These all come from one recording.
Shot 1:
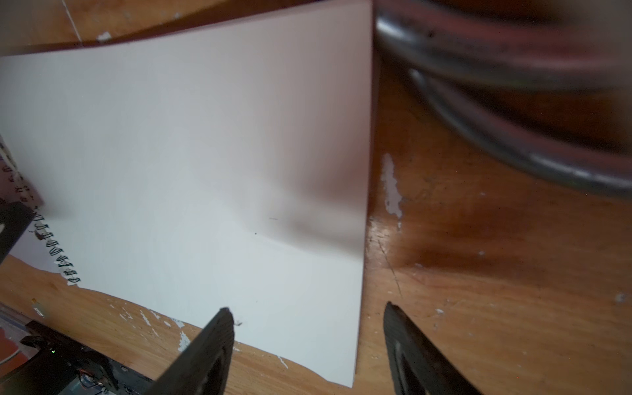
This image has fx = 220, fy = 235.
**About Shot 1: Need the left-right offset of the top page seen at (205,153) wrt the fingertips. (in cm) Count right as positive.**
-5.5

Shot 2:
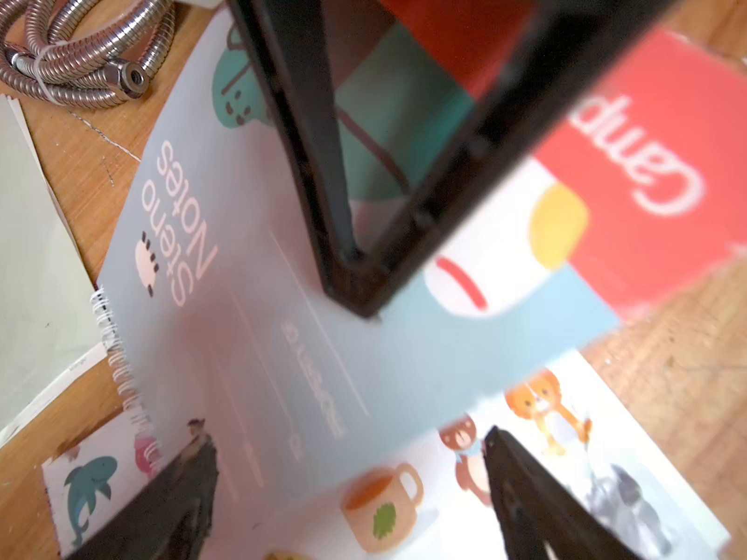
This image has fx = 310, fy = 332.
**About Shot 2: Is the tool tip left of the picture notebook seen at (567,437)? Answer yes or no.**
yes

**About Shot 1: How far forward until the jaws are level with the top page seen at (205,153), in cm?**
4.8

